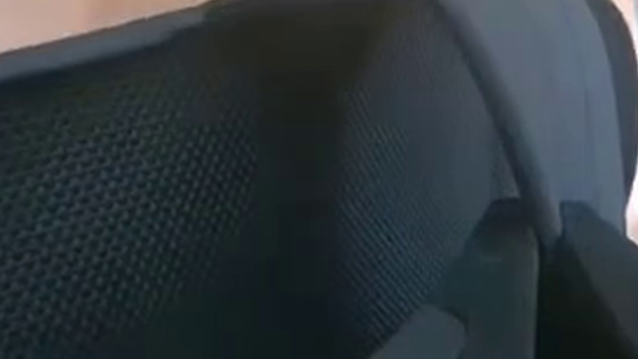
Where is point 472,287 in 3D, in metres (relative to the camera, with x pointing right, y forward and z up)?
(0.015, 0.075, -0.011)

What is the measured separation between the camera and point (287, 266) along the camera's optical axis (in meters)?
0.12

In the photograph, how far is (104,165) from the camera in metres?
0.11

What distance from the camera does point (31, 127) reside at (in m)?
0.11

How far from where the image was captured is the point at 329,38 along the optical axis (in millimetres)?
122

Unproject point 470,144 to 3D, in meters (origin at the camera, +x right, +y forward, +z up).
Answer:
(0.026, 0.131, 0.006)

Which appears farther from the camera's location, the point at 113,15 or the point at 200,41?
the point at 113,15

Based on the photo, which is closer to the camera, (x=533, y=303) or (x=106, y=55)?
(x=533, y=303)

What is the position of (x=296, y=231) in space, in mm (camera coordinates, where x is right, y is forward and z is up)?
(-3, 125, -8)

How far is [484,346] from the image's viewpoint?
0.210 feet

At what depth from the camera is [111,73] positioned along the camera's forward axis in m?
0.11

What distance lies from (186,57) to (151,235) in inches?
1.01

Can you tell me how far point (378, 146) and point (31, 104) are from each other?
0.05m

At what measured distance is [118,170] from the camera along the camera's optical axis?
11.2cm

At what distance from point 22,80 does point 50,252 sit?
0.073ft

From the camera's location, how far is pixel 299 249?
0.411 feet

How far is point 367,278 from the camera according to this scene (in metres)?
0.13

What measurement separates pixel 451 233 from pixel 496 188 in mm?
11

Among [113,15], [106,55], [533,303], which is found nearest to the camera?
[533,303]

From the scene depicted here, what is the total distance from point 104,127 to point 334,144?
0.114 feet

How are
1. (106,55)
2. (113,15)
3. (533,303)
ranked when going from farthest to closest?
(113,15)
(106,55)
(533,303)

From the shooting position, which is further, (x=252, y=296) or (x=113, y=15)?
(x=113, y=15)
